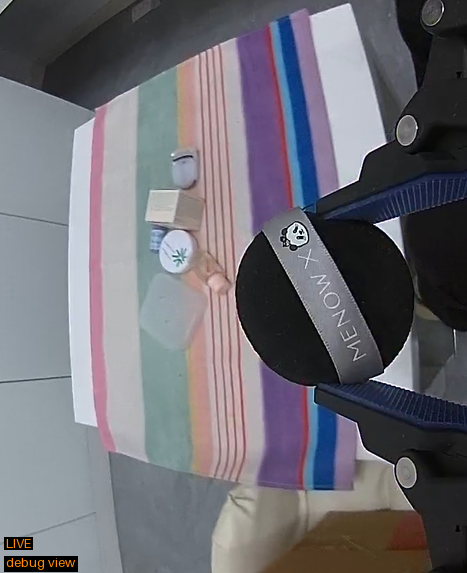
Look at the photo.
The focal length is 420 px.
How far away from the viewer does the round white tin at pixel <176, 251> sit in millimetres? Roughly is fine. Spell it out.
Five hundred thirty-one millimetres
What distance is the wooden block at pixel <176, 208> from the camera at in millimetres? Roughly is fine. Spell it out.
Four hundred ninety millimetres
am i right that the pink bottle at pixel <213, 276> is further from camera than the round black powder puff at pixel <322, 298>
Yes
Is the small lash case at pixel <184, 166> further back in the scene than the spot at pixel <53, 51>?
No
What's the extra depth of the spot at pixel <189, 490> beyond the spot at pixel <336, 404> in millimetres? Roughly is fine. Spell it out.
Nine hundred sixty-one millimetres
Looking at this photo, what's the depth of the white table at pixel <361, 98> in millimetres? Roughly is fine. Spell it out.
Four hundred twenty-two millimetres
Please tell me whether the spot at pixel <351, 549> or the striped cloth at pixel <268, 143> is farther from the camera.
The striped cloth at pixel <268, 143>
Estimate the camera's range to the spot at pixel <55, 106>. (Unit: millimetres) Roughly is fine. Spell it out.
One thousand one hundred ninety millimetres
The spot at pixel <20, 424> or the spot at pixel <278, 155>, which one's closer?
The spot at pixel <278, 155>
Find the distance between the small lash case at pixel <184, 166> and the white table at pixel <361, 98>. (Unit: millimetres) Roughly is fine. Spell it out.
Two hundred forty-four millimetres
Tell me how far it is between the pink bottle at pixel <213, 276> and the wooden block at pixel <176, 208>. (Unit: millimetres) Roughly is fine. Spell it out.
Ninety-five millimetres
